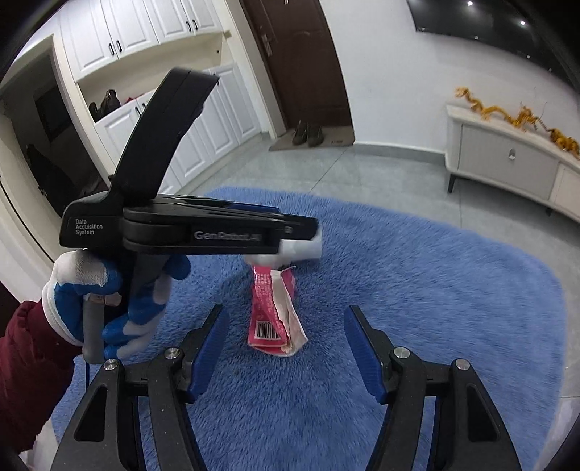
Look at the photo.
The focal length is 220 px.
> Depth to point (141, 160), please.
Estimated at 82 millimetres.
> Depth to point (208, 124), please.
Estimated at 1574 millimetres.
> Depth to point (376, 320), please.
Estimated at 150 millimetres.
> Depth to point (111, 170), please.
Estimated at 1059 millimetres.
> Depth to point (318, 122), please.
Estimated at 1896 millimetres.
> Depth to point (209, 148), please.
Estimated at 1673 millimetres.
